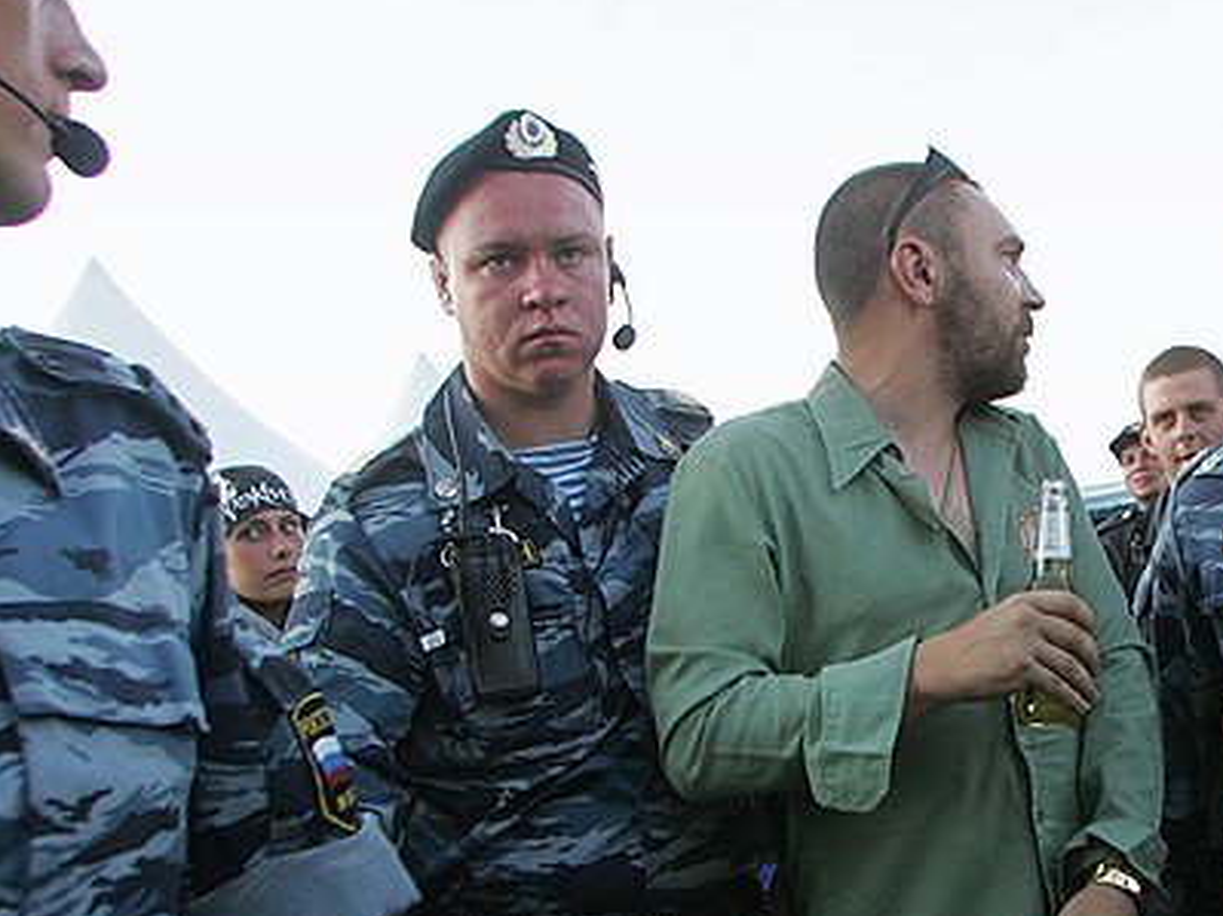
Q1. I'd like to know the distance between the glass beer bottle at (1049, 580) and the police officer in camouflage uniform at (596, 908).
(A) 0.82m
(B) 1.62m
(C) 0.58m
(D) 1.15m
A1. C

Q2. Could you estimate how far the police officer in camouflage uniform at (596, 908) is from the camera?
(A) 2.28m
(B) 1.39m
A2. A

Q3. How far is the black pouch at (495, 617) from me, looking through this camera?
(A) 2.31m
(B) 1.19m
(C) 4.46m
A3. A

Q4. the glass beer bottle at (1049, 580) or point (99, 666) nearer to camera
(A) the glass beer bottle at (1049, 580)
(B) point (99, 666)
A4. B

